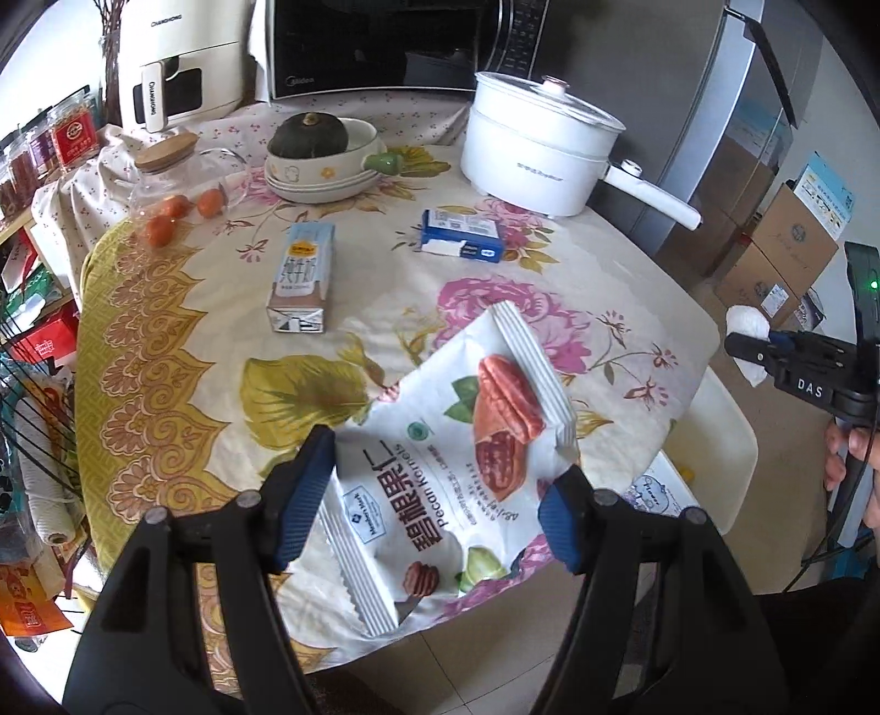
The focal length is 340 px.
[request] between the white pecan snack bag at pixel (432,500) and the wooden lid at pixel (172,150) which is further from camera
[reply] The wooden lid
[request] Length of the blue box at pixel (447,234) (longest side) (centimetres)?
[reply] 9.1 centimeters
[request] How far does the camera sit from the blue box at pixel (447,234) (centimetres)?
[reply] 34.8 centimeters
